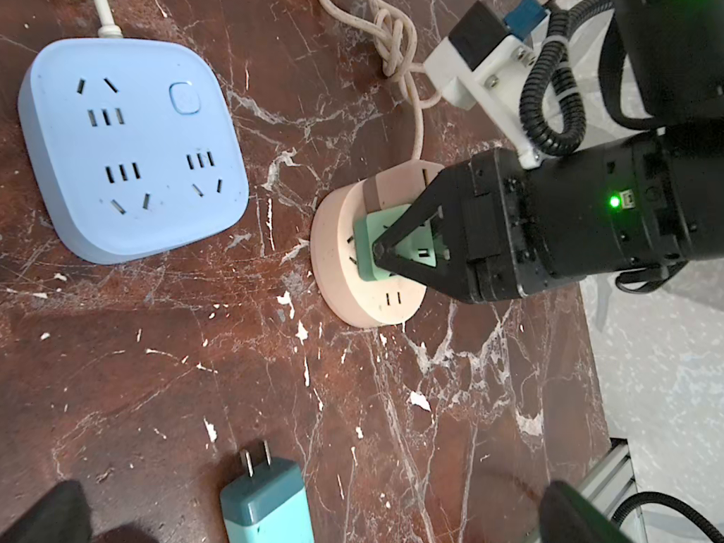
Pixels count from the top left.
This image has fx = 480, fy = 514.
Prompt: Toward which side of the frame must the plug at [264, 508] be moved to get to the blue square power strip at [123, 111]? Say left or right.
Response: Left

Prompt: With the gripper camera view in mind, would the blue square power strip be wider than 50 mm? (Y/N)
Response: Y

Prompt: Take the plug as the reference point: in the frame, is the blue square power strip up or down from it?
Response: Up

